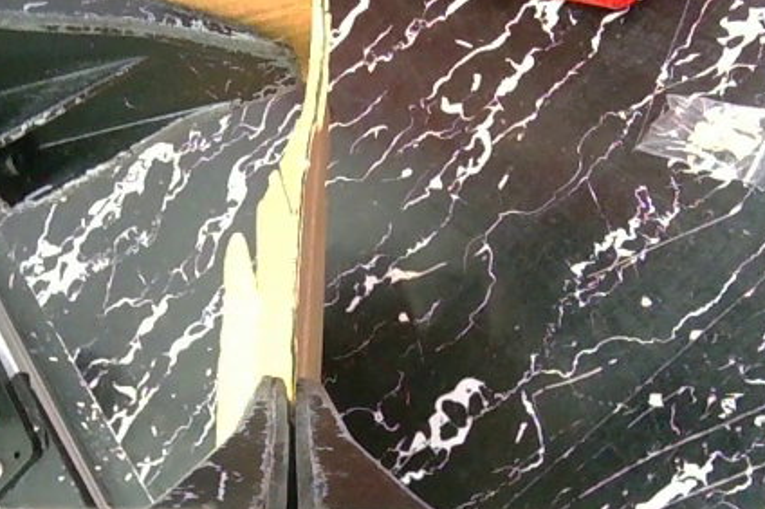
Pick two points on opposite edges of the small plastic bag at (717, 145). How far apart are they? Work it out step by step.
Physical size ~ 3.7 cm
Endpoints: (711, 173), (728, 103)
Size in the image = sqrt((728 - 711)**2 + (173 - 103)**2) = 72 px
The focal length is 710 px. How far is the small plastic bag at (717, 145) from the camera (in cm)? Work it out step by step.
Depth = focal length * physical size / size in the image = 710 * 3.7 / 72 = 36.5 cm
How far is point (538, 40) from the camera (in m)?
0.41
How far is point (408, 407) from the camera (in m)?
0.39
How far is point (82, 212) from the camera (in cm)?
55.0
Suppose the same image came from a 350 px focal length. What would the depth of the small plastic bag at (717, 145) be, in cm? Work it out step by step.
Depth = focal length * physical size / size in the image = 350 * 3.7 / 72 = 18.0 cm
